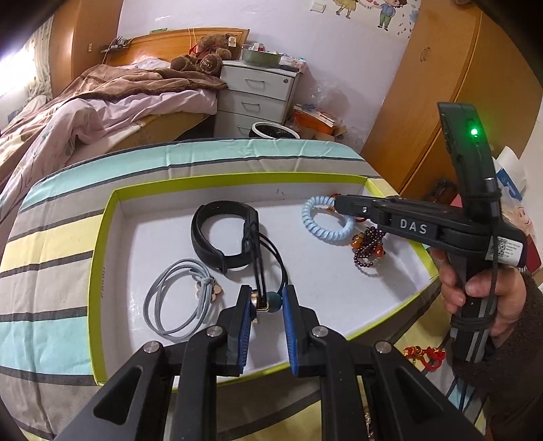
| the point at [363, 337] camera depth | 14 cm |
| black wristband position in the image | [220, 230] |
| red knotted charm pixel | [424, 356] |
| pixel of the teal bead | [273, 300] |
